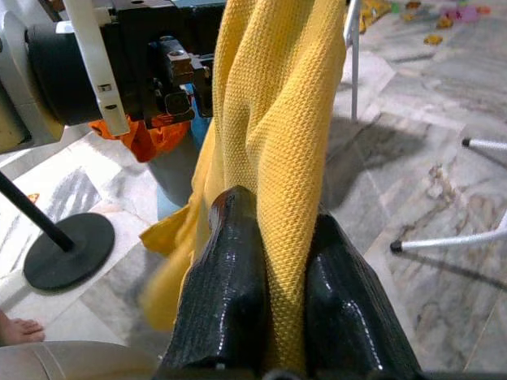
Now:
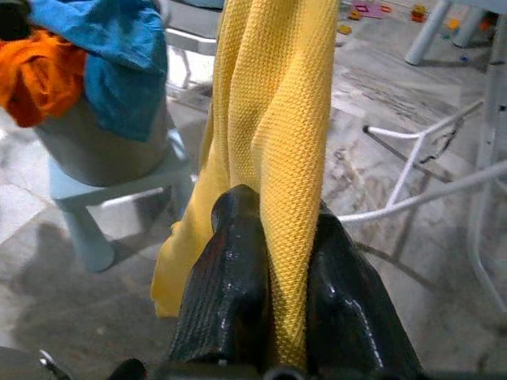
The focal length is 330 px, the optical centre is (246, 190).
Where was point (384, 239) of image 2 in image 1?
[500, 266]
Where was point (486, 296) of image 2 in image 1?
out of view
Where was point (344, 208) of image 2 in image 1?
[444, 230]
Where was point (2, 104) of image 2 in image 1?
[128, 145]
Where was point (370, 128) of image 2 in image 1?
[472, 141]
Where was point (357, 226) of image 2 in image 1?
[462, 251]
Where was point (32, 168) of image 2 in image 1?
[141, 196]
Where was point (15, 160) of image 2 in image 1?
[128, 190]
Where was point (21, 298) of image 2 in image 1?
[133, 310]
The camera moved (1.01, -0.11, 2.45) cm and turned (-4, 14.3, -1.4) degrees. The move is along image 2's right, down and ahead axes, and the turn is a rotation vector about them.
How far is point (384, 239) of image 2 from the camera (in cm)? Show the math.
Match in image 1: (500, 266)
Lens distortion: small
Corrected for the turn = (500, 266) rotated by (4, -14.3, 1.4) degrees = (385, 238)
Disparity in x = 385 - 384 = 1 px, too small to triangulate
Depth by eye ≈ 96.6 cm
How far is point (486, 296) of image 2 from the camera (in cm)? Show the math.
Match in image 1: out of view, so can't triangulate
Depth by eye ≈ 88.2 cm
